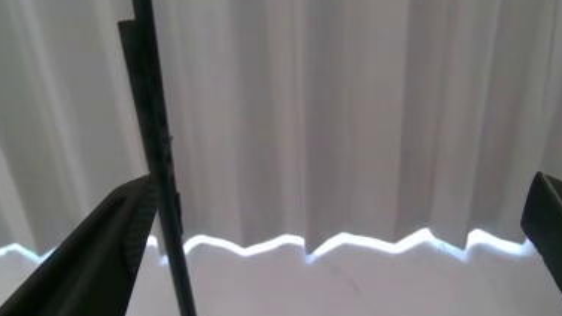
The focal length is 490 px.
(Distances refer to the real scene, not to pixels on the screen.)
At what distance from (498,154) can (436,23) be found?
38.7 cm

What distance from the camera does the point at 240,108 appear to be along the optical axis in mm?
1203

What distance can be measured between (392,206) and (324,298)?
31.8 centimetres

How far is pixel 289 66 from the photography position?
3.814ft

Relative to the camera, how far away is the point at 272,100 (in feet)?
3.936

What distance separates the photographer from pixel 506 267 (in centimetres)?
125.2

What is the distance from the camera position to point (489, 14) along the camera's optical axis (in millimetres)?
1093

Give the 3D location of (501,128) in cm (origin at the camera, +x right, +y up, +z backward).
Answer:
(56.0, 7.2, -121.1)

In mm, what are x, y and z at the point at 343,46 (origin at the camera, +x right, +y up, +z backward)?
(147, 253, -1140)

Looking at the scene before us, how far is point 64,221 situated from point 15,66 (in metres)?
0.434

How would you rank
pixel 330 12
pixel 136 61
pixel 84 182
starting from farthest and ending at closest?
pixel 84 182 → pixel 330 12 → pixel 136 61

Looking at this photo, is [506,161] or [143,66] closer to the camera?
[143,66]

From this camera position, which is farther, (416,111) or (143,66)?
(416,111)

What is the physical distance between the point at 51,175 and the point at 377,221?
88.3 cm

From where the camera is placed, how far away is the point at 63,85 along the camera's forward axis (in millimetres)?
1185

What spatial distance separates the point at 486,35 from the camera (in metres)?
1.112

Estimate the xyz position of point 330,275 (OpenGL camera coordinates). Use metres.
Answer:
(0.132, -0.311, -1.256)

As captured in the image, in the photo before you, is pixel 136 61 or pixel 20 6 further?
pixel 20 6

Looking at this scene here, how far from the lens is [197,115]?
4.014ft

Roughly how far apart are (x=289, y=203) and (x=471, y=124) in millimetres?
513

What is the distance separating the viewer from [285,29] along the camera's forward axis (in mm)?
1124

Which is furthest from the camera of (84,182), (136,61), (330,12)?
(84,182)

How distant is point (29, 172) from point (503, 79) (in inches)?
47.58
